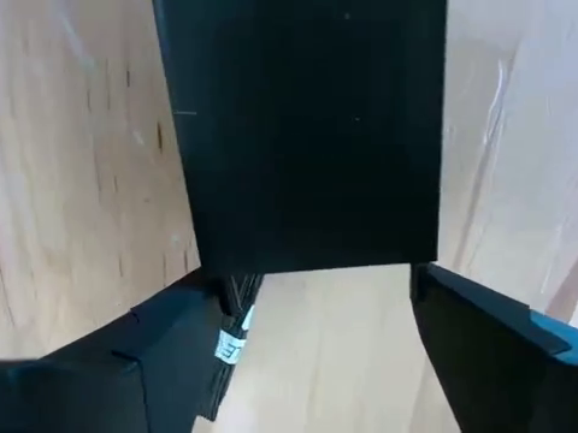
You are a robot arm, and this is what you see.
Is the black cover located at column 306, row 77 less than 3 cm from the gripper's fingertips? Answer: No
